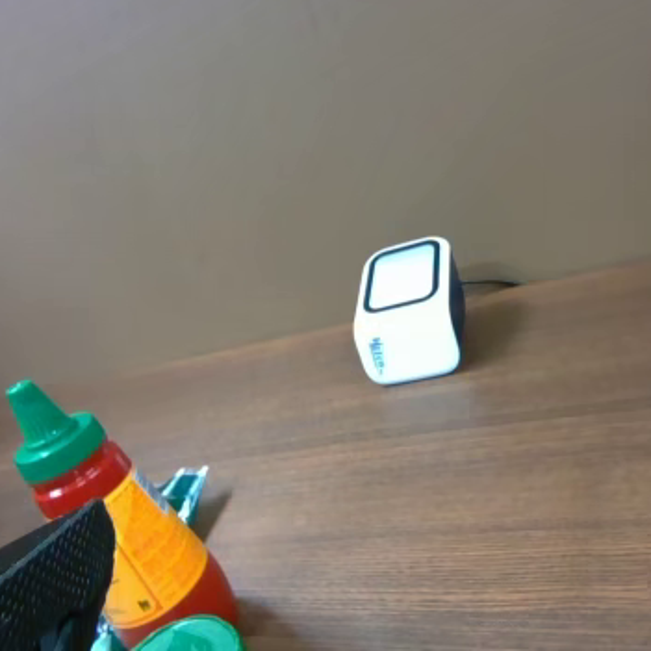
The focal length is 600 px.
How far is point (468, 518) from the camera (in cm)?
36.6
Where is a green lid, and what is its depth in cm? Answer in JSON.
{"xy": [62, 436], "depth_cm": 28.5}
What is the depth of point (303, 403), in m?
0.572
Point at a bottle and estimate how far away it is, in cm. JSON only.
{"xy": [169, 587], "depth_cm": 30.9}
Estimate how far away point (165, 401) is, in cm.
68.6
